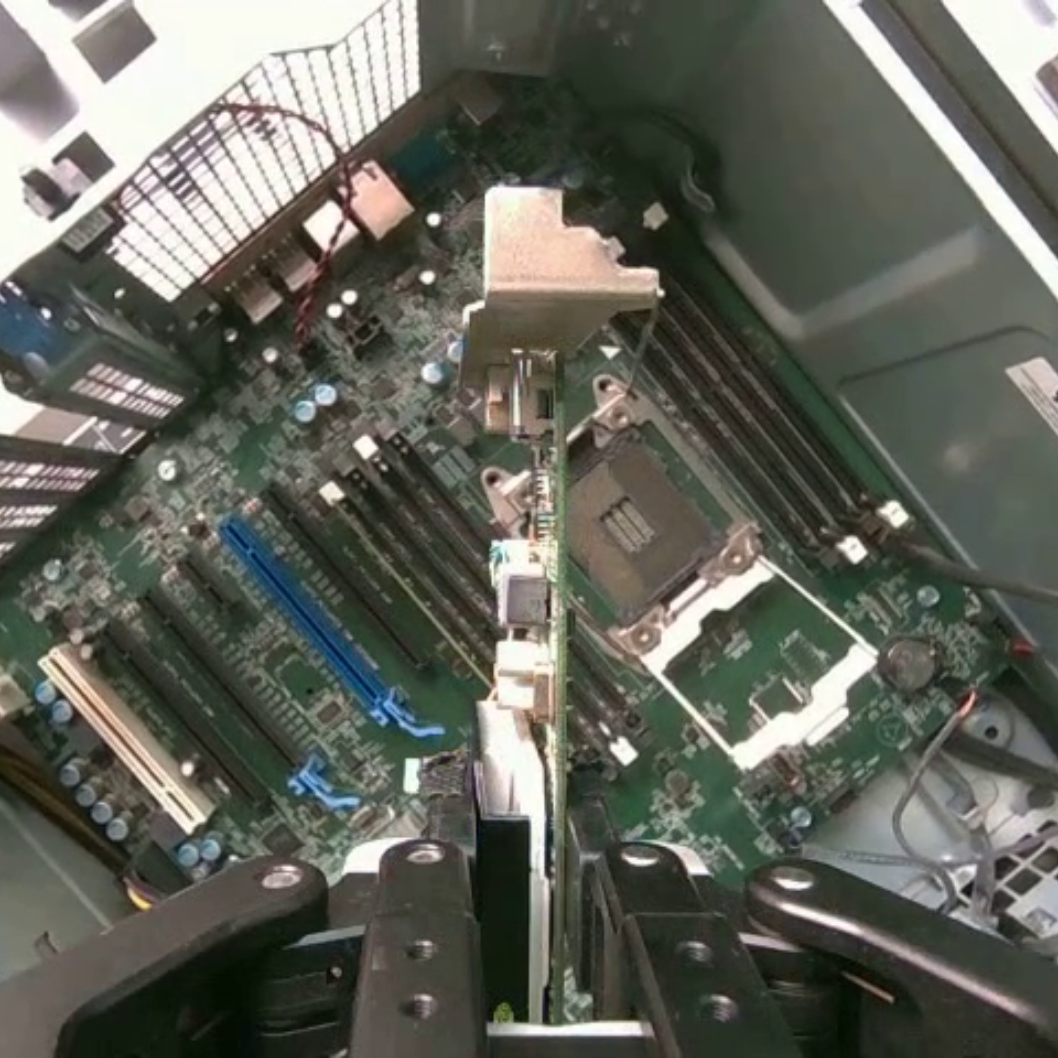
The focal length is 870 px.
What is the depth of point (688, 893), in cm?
10.6
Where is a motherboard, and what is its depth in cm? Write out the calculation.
Position in the image: (250, 640)
Edge pixels: (173, 863), (778, 342)
Apparent span = sqrt((778 - 173)^2 + (863 - 342)^2) = 798 px
Physical span ≈ 30.8 cm
Depth = focal length * physical span / apparent span = 870 * 30.8 / 798 = 33.6 cm
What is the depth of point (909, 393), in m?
0.290
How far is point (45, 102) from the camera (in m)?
0.337
